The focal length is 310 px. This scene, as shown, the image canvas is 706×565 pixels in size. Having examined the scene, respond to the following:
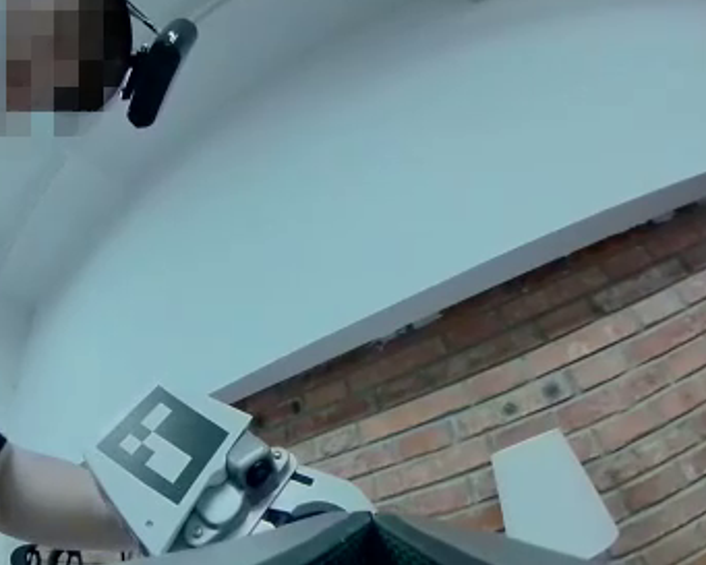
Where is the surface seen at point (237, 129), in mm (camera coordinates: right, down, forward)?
(-528, -721, 1405)

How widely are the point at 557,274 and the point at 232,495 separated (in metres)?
0.695

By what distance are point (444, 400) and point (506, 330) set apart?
7.57 inches

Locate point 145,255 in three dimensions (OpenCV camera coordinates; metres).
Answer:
(-0.870, -0.147, 1.226)

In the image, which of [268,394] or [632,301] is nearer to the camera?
[632,301]

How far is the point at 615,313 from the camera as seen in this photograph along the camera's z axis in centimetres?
50.5

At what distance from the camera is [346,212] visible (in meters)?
0.758

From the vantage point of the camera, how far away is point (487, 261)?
0.536 m

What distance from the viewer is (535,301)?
0.592m

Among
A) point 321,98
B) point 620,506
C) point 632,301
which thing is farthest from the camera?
point 321,98

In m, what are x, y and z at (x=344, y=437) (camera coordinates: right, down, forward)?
(-0.020, 0.332, 0.616)

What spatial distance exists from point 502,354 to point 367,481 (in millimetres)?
376

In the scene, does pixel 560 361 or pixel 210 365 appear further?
pixel 210 365

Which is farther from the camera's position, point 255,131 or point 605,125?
point 255,131

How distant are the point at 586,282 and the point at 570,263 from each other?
5.5 cm

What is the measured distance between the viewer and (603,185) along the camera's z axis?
510 mm

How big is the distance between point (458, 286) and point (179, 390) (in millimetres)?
509

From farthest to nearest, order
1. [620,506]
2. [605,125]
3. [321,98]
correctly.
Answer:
[321,98] → [605,125] → [620,506]

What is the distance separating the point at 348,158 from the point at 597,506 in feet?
3.046

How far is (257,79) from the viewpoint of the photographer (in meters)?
1.624

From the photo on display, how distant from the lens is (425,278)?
570 millimetres

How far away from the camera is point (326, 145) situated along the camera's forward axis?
0.966m

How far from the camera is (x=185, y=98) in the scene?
1569mm
